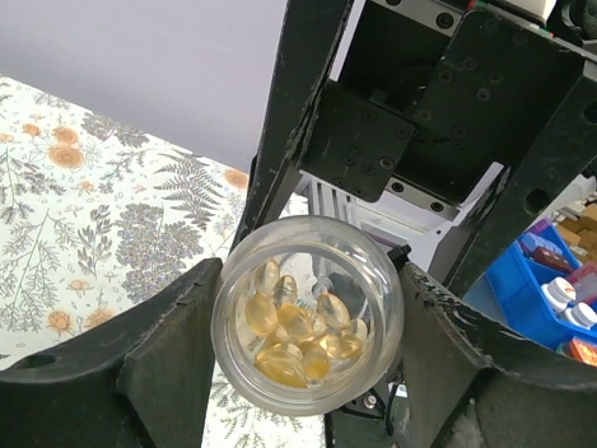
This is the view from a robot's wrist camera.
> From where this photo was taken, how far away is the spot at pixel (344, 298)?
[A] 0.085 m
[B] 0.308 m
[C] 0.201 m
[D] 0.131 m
[D]
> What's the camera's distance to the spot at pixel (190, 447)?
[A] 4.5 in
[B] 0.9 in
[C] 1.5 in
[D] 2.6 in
[A]
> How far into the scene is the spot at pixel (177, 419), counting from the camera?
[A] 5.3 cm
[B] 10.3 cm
[B]
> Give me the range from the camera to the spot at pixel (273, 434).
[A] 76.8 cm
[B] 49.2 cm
[B]
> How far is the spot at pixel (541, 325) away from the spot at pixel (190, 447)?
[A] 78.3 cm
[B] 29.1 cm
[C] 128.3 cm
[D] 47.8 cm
[A]
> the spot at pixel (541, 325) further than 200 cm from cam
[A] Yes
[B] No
[B]
